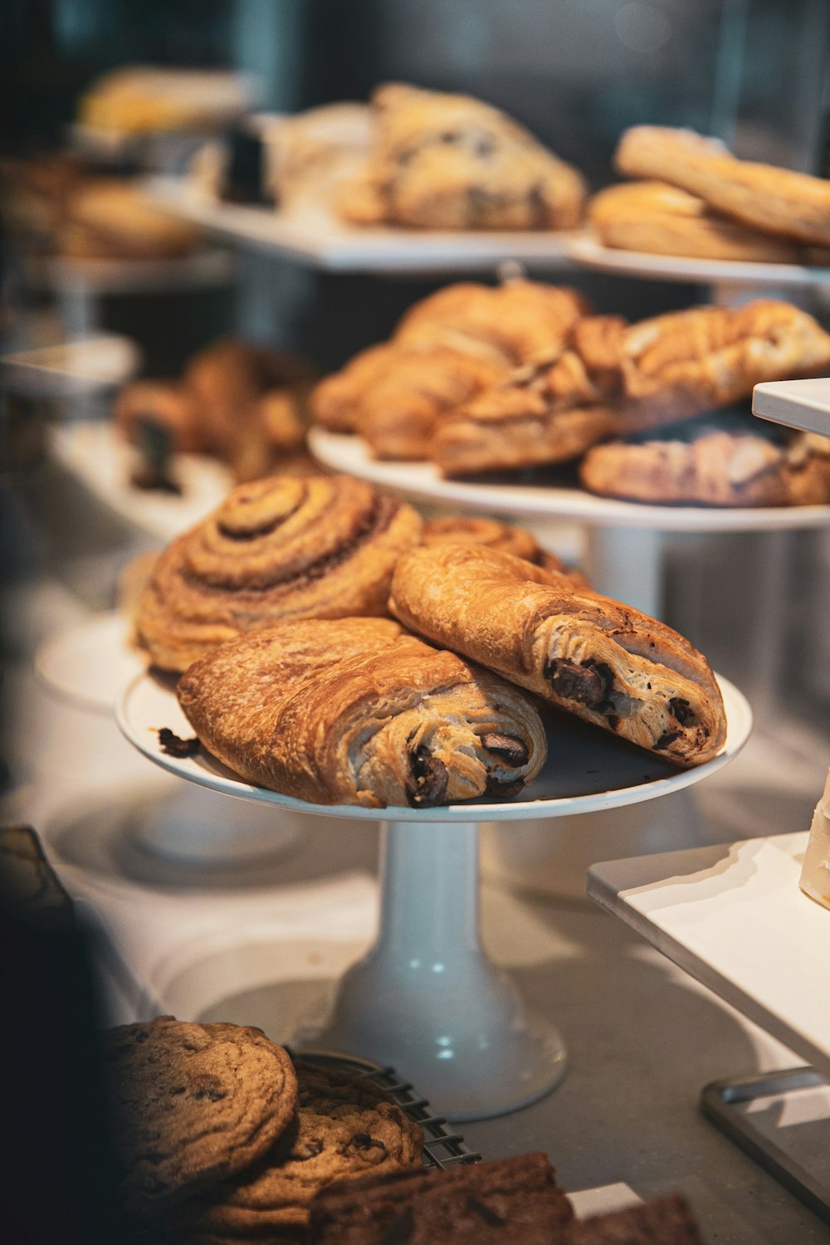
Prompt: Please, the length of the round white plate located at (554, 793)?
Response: around 23.8 centimeters

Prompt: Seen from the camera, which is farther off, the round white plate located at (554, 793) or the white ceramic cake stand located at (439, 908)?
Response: the white ceramic cake stand

